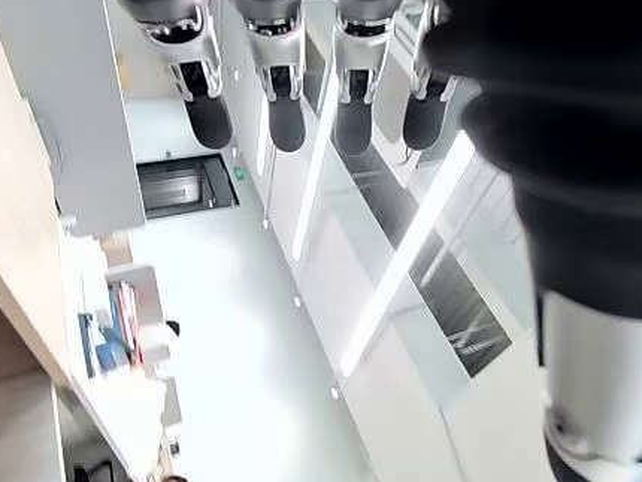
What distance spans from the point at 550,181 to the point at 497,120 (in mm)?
11

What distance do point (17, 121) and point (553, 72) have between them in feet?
2.114

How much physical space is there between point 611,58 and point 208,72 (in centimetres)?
11.9

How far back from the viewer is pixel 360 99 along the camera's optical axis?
16.1 centimetres

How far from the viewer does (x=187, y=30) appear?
10.5cm

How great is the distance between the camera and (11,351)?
0.621 metres

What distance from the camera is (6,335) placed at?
628mm

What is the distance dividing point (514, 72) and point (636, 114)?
14 mm

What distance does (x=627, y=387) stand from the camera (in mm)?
63

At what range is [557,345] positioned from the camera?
6.6 cm

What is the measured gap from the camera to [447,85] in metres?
0.133

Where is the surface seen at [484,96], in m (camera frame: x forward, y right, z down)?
(0.061, 0.023, -0.020)

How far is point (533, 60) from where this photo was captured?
0.052 m

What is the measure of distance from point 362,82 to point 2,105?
1.651 ft

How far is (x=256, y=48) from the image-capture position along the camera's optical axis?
13.7 centimetres

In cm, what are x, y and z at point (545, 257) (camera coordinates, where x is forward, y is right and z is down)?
(6.0, 3.0, 0.2)

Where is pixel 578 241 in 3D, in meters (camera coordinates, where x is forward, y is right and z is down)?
(0.055, 0.032, 0.000)
